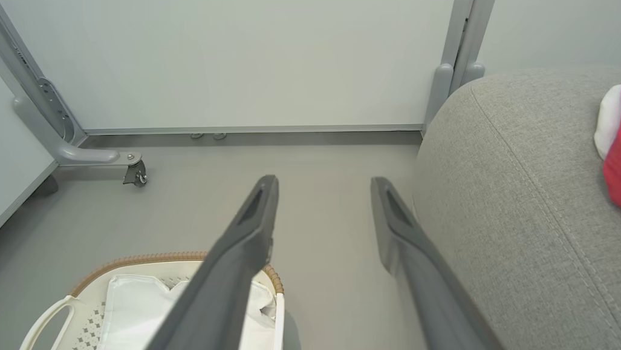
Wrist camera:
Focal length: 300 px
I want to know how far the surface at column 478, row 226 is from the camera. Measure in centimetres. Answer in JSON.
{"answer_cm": 29.3}
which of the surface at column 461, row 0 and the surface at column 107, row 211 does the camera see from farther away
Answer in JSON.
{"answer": "surface at column 107, row 211"}
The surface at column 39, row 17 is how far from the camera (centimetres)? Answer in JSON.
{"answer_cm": 61.0}
